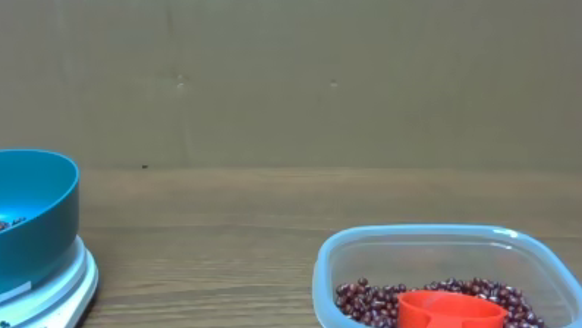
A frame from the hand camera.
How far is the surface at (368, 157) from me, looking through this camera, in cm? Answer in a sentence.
The camera is separated from the surface at (368, 157) by 61.8cm.

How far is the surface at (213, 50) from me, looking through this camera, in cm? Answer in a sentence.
The camera is separated from the surface at (213, 50) by 57.7cm.

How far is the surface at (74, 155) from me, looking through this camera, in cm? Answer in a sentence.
The camera is separated from the surface at (74, 155) by 64.6cm.

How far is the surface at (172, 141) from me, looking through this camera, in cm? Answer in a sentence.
The camera is separated from the surface at (172, 141) by 62.8cm.

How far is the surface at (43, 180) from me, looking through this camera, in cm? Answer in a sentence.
The camera is separated from the surface at (43, 180) by 41.7cm.

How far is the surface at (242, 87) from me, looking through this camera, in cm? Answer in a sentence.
The camera is separated from the surface at (242, 87) by 59.3cm.

